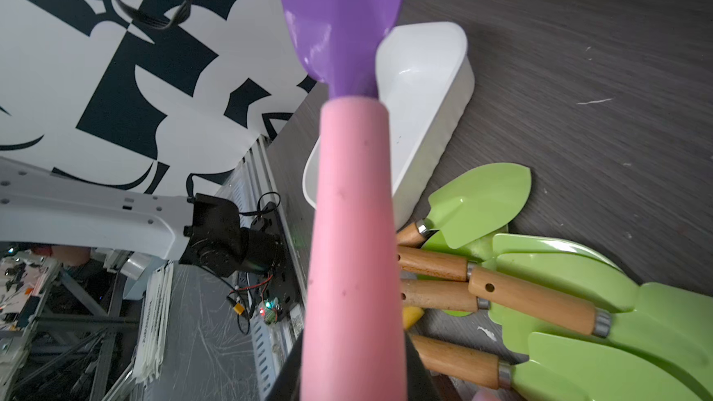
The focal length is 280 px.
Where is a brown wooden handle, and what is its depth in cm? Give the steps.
Pixel: (541, 302)
Edges: (528, 314), (537, 285)
Span in the image = sqrt((537 - 528)**2 + (314 - 285)**2) = 30 px
Real span ~ 2.1 cm
Distance = focal length * real span / span in the image = 280 * 2.1 / 30 = 19.6 cm
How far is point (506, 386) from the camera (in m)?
0.205
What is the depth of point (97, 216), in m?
0.294
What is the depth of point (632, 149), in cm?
21.4
